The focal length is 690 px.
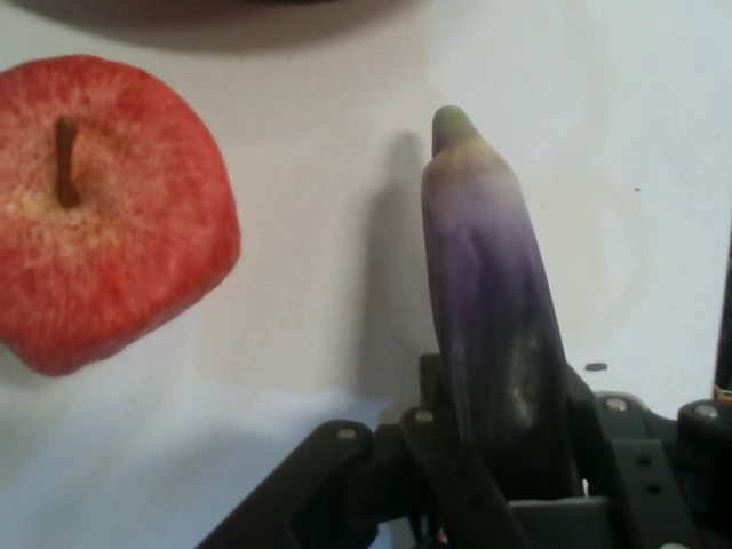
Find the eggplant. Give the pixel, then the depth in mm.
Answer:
[493,310], 149 mm

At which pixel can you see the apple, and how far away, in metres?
(110, 212), 0.153 metres

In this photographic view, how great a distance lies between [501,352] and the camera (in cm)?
14.6

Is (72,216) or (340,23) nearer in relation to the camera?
(72,216)

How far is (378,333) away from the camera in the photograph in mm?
223

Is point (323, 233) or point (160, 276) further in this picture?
point (323, 233)

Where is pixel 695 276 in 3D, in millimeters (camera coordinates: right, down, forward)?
(119, 1, 253)

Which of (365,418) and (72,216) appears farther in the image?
(365,418)

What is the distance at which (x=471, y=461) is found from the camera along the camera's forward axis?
116mm

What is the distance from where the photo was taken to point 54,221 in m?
0.15

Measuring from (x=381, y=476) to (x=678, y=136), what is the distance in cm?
19.4

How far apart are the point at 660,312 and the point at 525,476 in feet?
0.44

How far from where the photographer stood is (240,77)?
0.23m

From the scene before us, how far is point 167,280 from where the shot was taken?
0.510 feet

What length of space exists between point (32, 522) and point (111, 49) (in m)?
0.14

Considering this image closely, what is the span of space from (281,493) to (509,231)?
77 millimetres

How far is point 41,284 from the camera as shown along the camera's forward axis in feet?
0.48

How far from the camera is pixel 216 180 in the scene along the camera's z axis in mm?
162

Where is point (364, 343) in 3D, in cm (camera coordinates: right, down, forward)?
(-0.1, 2.2, 22.1)
